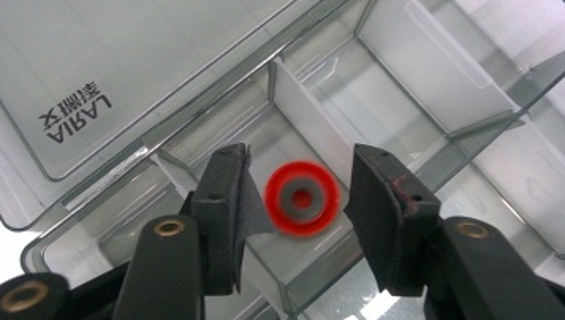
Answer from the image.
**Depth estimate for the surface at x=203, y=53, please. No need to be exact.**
It's about 6 in away.

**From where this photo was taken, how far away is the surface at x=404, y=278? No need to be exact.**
3 in from the camera.

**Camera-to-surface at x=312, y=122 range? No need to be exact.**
Maybe 5 in.

